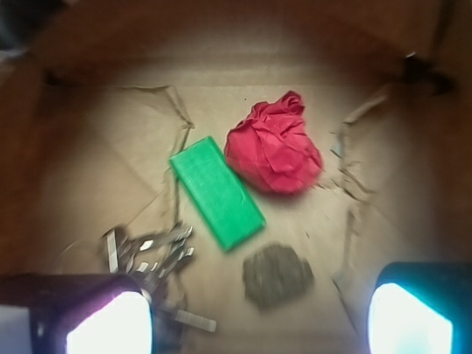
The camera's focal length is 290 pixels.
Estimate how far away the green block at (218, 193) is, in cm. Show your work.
Physical span ≈ 6.1 cm
Endpoints: (190, 147), (246, 238)
Span in the image = √((246 − 190)² + (238 − 147)²) = 107 px
Distance from the camera = focal length × physical span / span in the image = 290 × 6.1 / 107 = 16.5 cm
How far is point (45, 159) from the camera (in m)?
0.182
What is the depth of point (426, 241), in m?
0.163
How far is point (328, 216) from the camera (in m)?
0.170
